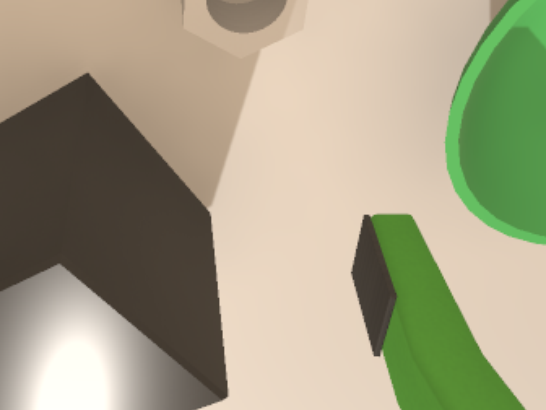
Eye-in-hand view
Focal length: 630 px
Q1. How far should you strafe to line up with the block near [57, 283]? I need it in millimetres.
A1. 14 to the left

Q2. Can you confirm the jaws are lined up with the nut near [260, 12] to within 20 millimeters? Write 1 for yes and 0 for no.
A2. 0

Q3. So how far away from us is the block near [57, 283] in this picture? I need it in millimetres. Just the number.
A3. 112

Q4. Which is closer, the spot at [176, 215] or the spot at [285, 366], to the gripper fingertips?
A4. spot at [176, 215]

